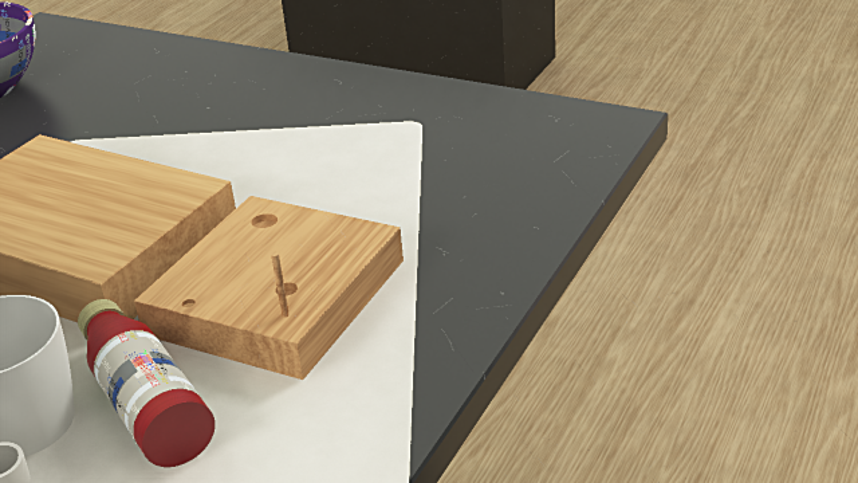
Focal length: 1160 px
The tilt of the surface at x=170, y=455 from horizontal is 90°.
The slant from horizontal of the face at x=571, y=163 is 0°.
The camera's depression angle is 34°.
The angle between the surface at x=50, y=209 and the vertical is 90°.
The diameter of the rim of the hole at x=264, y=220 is 0.8 in.
